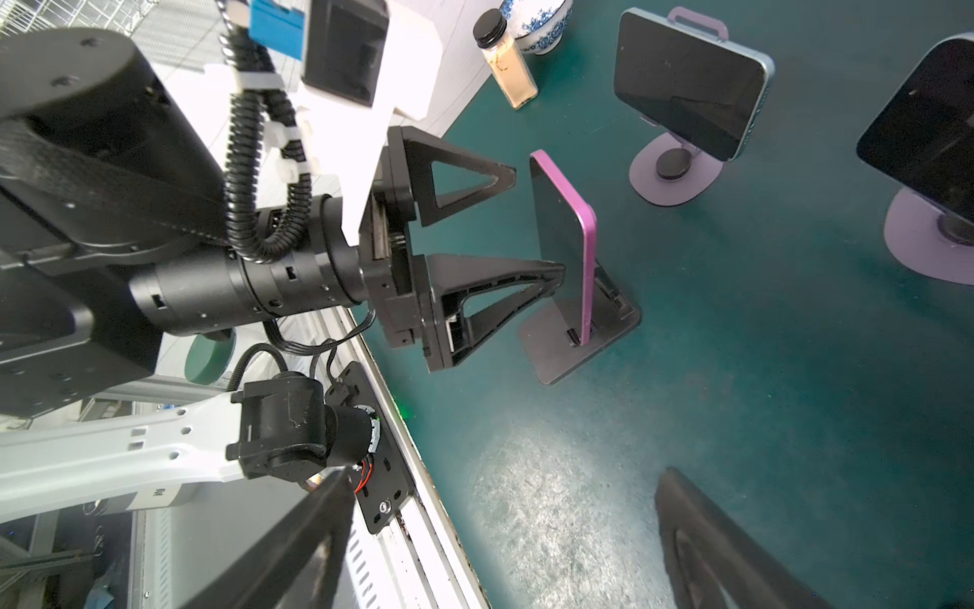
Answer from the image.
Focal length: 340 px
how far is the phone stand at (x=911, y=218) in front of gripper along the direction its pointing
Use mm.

184 millimetres

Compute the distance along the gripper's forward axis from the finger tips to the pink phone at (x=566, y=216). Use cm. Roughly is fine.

13 centimetres

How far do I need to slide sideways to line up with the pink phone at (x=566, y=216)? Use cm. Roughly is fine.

Right by 4 centimetres

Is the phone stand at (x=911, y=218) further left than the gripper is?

No

